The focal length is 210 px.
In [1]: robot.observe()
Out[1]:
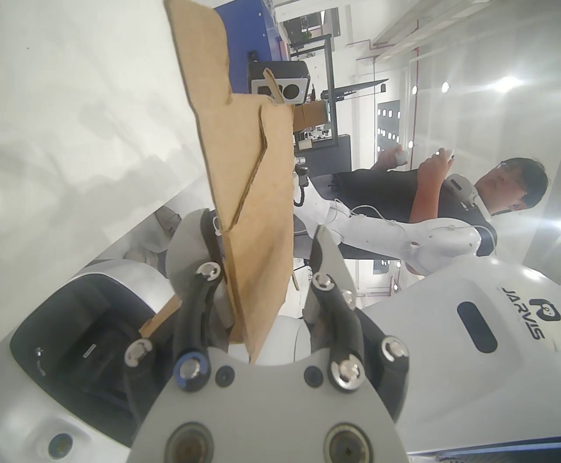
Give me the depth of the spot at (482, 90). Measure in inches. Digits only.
158.0
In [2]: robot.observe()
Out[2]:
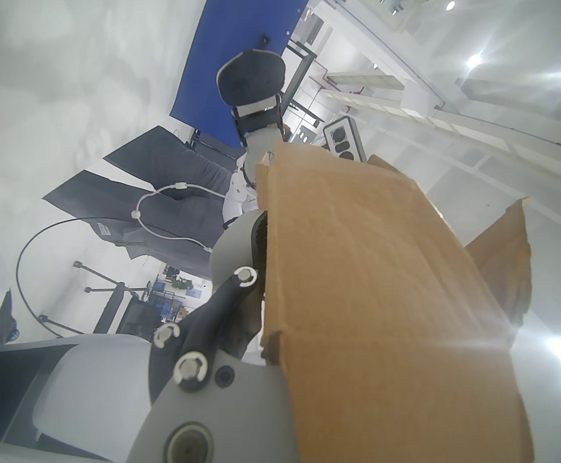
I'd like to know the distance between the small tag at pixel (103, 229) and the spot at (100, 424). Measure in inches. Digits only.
23.1
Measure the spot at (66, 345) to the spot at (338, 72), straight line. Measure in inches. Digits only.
317.3
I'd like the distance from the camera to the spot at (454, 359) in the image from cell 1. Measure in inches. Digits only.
9.5
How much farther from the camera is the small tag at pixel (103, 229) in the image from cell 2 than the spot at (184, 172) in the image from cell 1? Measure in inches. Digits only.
9.2
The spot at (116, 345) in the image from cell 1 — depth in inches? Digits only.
24.3
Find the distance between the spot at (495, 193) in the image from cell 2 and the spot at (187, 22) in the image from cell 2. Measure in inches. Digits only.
252.2
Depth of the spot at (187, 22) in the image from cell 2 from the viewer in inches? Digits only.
13.5
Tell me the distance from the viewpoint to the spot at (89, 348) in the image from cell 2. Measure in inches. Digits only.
13.9
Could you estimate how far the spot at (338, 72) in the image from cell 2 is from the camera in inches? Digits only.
243.3
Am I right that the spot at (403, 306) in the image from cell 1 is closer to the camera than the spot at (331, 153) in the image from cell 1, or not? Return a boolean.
True
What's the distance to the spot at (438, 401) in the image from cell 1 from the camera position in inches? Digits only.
8.9
